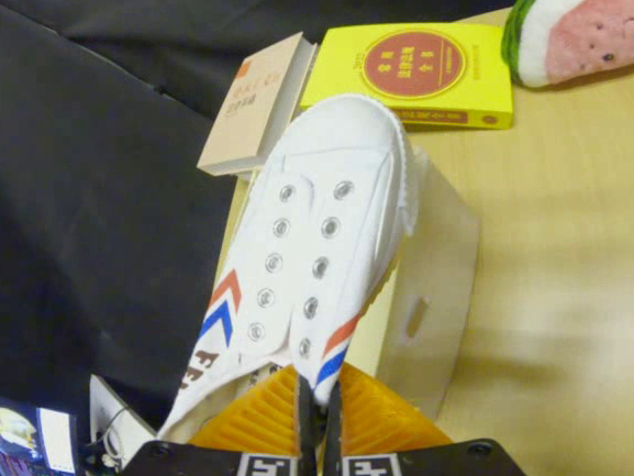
**Question:** Compare the depth of the white storage box at (444, 286) and the surface at (155, 64); which is closer to the camera? Return JSON.
**Answer:** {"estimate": "white storage box at (444, 286)"}

**Question:** What depth would a depth sensor at the camera report for the yellow book at (416, 72) (cm)? Return JSON.
**Answer:** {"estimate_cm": 37.8}

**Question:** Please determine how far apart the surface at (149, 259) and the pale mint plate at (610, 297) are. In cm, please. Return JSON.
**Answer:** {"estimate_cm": null}

**Question:** Tell me the distance from the viewpoint to the beige book. In cm, please. Return JSON.
**Answer:** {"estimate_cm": 48.3}

**Question:** What's the spatial distance between the surface at (262, 45) and the surface at (429, 75) (cm)? Return JSON.
**Answer:** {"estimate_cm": 43.3}

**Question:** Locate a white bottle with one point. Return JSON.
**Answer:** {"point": null}

